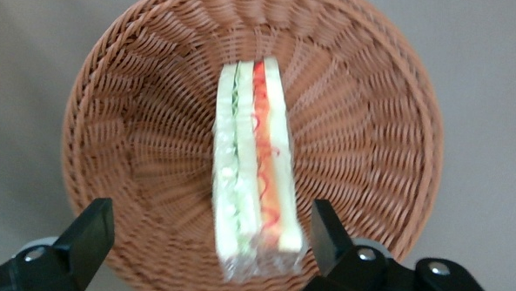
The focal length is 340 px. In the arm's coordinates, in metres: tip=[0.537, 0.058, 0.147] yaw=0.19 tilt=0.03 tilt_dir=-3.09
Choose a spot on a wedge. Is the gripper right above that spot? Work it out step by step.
Wedge: pixel (253, 163)
Going straight down, the gripper lands at: (222, 166)
Gap right in the picture ≈ 0.020 m
Gap up in the picture ≈ 0.001 m
Picture right, in the arm's axes = (cos(yaw), sin(yaw)) = (cos(0.19), sin(0.19)) = (0.982, 0.189)
Picture up, in the arm's axes = (-sin(yaw), cos(yaw)) = (-0.189, 0.982)
Move = gap right × picture right + gap up × picture up = 0.020 × (0.982, 0.189) + 0.001 × (-0.189, 0.982) = (0.019, 0.005) m
Goal = tip + move = (0.537, 0.058) + (0.019, 0.005) = (0.556, 0.063) m
Distance to move = √(0.019² + 0.005²) = 0.01965 m
Lined up (within 0.02 m)? 0.01965 < 0.02, so yes
